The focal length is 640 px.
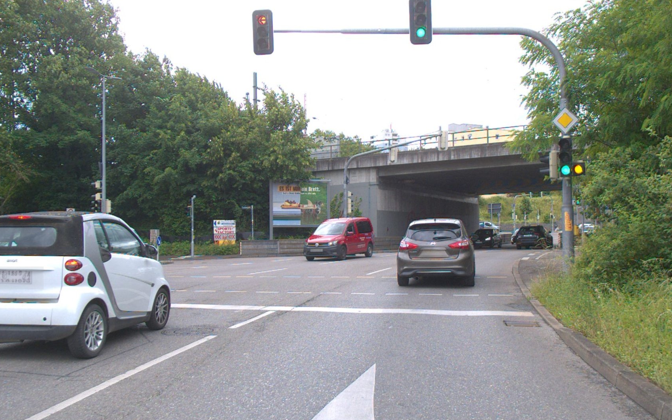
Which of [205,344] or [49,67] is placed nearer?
[205,344]

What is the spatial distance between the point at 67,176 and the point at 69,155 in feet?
7.57

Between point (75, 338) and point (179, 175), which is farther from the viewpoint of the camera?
point (179, 175)

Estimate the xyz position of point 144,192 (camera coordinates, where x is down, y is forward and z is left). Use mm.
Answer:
(-1047, 40870, 12197)

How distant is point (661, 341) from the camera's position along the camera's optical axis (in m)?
6.29

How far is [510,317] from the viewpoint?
9715 millimetres

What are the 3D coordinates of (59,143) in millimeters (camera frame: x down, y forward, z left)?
(-4427, 45323, 19439)

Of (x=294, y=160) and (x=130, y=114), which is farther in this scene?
(x=130, y=114)

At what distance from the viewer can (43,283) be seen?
6762mm

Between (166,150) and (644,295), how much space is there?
34.6m

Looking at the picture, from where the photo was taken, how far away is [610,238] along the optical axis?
9.86m

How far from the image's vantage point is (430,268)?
13799 millimetres

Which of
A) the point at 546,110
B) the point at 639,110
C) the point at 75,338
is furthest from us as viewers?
the point at 546,110

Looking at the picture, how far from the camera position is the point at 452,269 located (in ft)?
45.0

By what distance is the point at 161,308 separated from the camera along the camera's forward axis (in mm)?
8850

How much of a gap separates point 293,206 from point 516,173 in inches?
647

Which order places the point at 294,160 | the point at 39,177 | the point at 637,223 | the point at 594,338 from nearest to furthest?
the point at 594,338 → the point at 637,223 → the point at 294,160 → the point at 39,177

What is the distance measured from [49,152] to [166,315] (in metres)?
40.9

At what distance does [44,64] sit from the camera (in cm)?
4132

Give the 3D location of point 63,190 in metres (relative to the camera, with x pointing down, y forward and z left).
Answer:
(-1.34, 45.94, 19.41)

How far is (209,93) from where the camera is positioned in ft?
141

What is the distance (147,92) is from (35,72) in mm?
8448

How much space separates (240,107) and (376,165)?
9923mm
